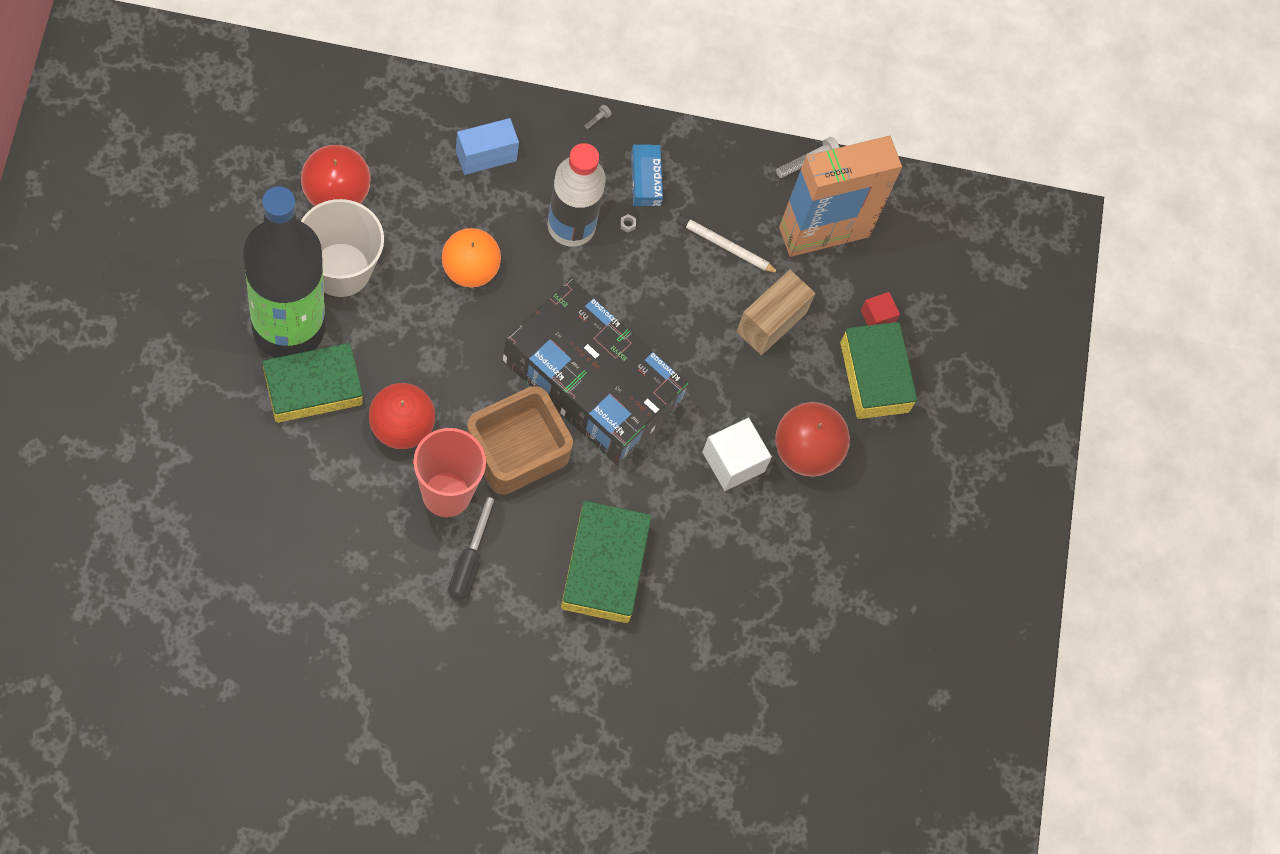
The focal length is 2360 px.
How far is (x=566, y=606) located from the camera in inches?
94.08

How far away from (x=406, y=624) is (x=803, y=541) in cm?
42.0

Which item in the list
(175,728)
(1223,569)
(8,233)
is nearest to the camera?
(175,728)

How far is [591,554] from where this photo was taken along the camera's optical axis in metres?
2.394

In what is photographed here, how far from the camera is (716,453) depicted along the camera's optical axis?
2436mm

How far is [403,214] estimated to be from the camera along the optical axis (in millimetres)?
2540

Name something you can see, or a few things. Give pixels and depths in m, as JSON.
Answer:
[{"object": "bottle", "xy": [576, 197], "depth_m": 2.440}, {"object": "box", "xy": [839, 195], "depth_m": 2.451}]

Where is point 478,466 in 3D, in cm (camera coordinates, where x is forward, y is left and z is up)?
(237.0, 16.2, -4.0)

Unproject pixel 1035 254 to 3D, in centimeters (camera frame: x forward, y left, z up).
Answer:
(260.6, -43.6, 19.0)

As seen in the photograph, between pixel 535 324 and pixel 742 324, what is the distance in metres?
0.226

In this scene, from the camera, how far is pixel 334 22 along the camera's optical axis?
332.7 centimetres

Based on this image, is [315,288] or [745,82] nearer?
[315,288]

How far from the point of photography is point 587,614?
94.55 inches

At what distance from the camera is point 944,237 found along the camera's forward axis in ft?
8.533

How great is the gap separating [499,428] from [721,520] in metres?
0.250

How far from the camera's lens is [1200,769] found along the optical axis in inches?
121.24

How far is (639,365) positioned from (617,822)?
18.39 inches

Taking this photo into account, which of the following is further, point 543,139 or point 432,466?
point 543,139
